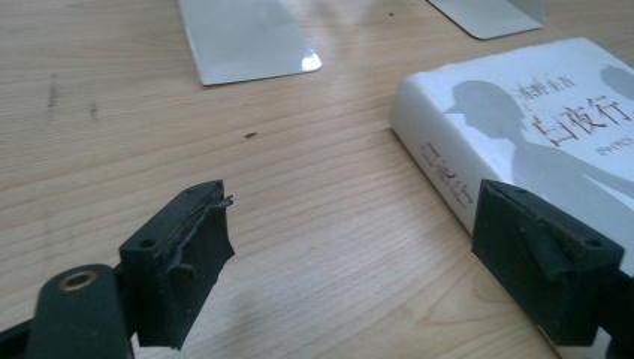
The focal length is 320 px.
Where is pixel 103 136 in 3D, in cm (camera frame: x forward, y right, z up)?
(17.1, -11.2, 2.2)

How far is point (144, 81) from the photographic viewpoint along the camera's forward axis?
197 mm

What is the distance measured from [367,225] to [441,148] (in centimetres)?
5.2

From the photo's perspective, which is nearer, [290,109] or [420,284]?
[420,284]

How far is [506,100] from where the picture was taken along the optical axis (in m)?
0.163

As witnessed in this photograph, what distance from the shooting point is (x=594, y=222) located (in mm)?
126

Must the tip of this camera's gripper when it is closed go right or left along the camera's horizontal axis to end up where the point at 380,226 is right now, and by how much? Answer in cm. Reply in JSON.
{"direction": "right", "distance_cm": 2.1}

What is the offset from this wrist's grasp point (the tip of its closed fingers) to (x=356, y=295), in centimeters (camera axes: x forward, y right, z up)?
(2.6, 0.7, -4.3)

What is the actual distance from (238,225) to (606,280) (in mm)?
128

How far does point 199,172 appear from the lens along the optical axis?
16.5 cm

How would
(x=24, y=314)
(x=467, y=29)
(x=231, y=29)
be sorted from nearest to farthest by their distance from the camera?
(x=24, y=314) → (x=231, y=29) → (x=467, y=29)

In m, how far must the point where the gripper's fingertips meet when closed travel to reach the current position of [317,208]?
0.050

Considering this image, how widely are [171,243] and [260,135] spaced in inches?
4.84

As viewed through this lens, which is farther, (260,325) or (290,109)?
(290,109)

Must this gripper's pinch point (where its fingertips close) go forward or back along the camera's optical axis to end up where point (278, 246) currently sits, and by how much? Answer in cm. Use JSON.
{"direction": "forward", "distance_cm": 3.5}

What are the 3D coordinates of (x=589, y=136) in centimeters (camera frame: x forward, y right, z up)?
(15.5, 13.2, 2.0)

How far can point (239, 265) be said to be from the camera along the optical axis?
140 millimetres

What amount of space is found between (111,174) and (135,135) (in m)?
0.026

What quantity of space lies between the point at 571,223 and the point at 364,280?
0.088 metres

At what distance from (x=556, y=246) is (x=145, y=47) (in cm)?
24.5

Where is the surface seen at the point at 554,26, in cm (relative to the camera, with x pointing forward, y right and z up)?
(31.2, 23.2, 14.9)

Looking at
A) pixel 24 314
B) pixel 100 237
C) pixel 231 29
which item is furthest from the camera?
pixel 231 29

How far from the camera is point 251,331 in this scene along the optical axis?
126mm

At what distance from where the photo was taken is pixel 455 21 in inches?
11.21

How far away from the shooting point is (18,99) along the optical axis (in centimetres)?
17.8

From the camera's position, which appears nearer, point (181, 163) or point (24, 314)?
point (24, 314)

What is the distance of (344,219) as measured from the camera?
159 millimetres
